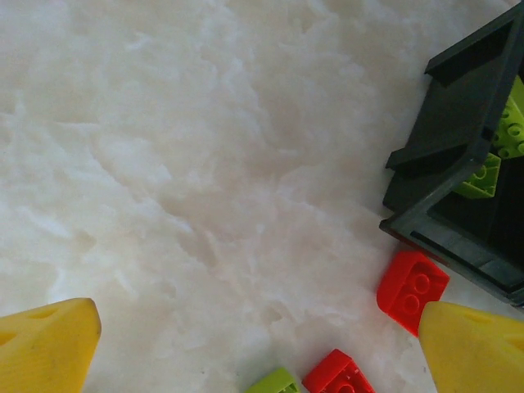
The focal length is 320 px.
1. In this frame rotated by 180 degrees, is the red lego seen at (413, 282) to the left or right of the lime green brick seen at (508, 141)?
right
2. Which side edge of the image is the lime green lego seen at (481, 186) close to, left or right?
right
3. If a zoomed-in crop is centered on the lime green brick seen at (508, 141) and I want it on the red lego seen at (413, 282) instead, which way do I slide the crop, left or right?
left
